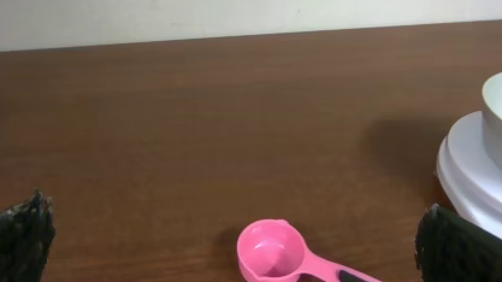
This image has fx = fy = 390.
my fingertips and the spoon, less than 47 cm apart? -> yes
